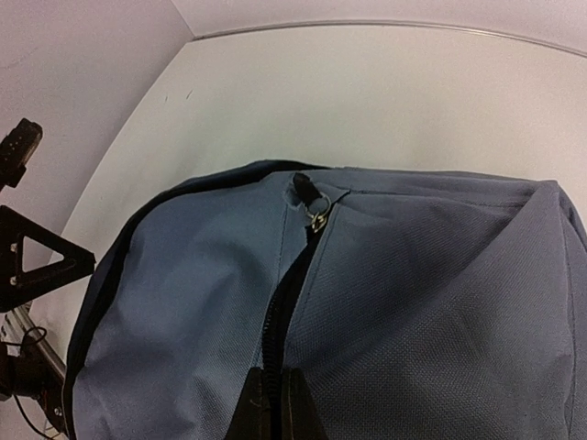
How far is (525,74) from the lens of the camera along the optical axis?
0.323m

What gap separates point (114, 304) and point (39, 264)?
0.421m

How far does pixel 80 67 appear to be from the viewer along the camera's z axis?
48.0cm

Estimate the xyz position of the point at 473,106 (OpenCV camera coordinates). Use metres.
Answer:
(0.234, -0.142, 0.331)

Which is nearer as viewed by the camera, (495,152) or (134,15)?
(495,152)

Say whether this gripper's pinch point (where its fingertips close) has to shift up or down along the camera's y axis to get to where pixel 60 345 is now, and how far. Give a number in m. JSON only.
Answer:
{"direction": "down", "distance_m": 0.150}

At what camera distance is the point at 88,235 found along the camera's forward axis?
473 millimetres

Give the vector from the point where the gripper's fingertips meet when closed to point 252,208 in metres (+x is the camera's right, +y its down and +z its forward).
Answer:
(-0.027, -0.060, 0.137)

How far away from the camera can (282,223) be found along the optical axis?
216 millimetres

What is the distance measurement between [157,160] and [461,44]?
0.521m

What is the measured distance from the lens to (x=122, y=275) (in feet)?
0.839

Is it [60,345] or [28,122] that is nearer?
[28,122]

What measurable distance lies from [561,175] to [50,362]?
2.429 ft

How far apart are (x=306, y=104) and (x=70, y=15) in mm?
502

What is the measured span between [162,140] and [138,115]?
0.486 feet

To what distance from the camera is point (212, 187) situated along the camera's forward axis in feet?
0.869

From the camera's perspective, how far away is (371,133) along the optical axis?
36.4 cm

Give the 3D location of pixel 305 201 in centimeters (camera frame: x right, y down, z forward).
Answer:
(1.3, -1.4, 22.2)

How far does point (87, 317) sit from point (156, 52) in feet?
2.088

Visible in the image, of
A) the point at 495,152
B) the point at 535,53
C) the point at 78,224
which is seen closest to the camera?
the point at 495,152

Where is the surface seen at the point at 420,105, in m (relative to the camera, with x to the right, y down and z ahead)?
(0.169, -0.145, 0.358)

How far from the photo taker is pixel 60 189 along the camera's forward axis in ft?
1.681

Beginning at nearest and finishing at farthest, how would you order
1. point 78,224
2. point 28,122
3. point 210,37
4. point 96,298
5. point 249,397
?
point 249,397, point 28,122, point 96,298, point 78,224, point 210,37

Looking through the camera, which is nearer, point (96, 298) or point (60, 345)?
point (96, 298)

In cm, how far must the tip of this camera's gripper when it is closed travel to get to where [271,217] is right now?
13.9

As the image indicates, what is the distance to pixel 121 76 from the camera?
57.0 cm

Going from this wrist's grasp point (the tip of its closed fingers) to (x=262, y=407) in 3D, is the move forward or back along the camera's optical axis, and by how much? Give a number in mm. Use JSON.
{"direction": "back", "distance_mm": 23}
